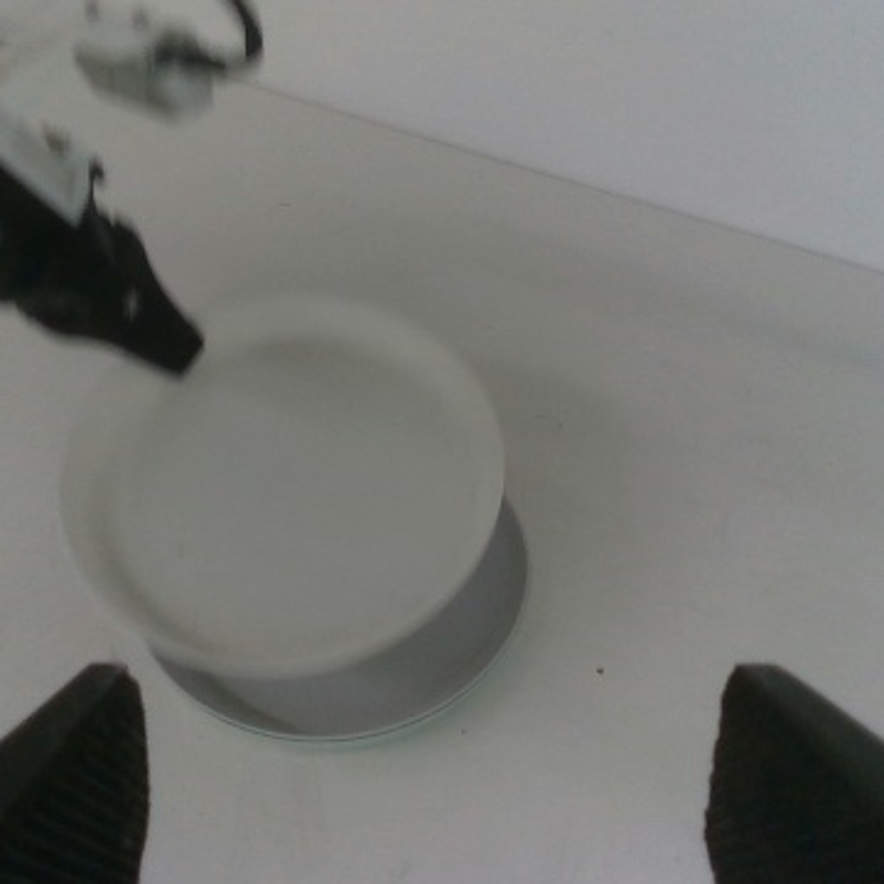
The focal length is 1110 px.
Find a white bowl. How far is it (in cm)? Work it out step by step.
Position in the image: (300, 492)
Edges: (109, 603), (468, 371)
Span in pixels = sqrt((468 - 109)**2 + (603 - 371)**2) = 427 px
Actual span ~ 18.9 cm
Distance from the camera = focal length * actual span / span in pixels = 1110 * 18.9 / 427 = 49.1 cm
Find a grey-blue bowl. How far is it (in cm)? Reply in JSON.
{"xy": [484, 612], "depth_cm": 51.6}
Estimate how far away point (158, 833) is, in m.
0.464
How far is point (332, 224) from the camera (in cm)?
71.7
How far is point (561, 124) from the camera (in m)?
0.751
